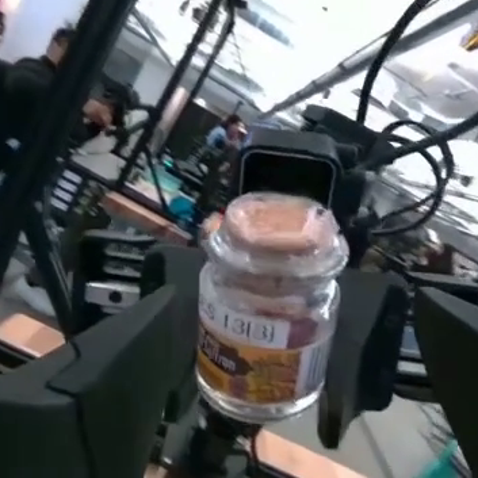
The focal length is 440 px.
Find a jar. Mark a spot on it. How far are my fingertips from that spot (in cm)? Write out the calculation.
Where the fingertips would meet: at (304, 307), depth ≈ 10.9 cm
Jar: at (276, 245), depth ≈ 10.7 cm
Forward = object depth - fingertip depth = 10.7 - 10.9 = -0.2 cm
Right of the fingertips ≈ -0.7 cm
Down from the fingertips ≈ -1.5 cm
Total distance = √(forward² + right² + down²) = √((-0.2)² + (-0.7)² + (-1.5)²) = 1.7 cm
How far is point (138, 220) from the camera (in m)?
1.76
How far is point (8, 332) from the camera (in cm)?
65.9
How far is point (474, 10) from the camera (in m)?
2.60
